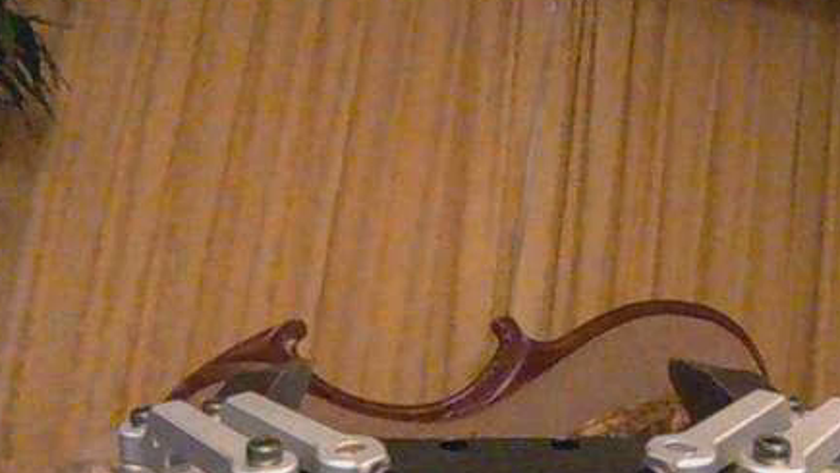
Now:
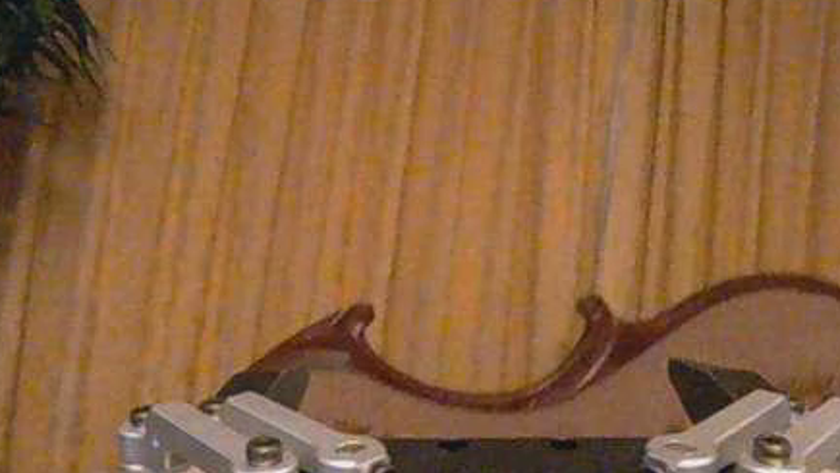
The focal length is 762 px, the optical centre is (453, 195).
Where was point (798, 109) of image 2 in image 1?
[692, 155]
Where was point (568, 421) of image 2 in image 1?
[481, 430]
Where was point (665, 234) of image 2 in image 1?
[573, 264]
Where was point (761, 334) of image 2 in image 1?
[652, 353]
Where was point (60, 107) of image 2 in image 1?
[6, 128]
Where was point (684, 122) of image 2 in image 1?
[592, 163]
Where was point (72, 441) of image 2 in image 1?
out of view
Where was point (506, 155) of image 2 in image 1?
[431, 187]
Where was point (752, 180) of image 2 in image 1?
[651, 217]
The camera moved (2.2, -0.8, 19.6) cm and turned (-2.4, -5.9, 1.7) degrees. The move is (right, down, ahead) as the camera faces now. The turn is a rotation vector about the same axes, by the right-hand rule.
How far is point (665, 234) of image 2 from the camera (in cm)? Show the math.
Match in image 1: (573, 264)
Lens distortion: small
Without the rotation = (573, 264) rotated by (2.4, 5.9, -1.7) degrees = (656, 228)
Disparity in x = 656 - 665 = -9 px, too small to triangulate
Depth ≈ 240.5 cm
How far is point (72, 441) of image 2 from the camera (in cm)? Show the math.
Match in image 1: out of view, so can't triangulate
Depth ≈ 222.0 cm
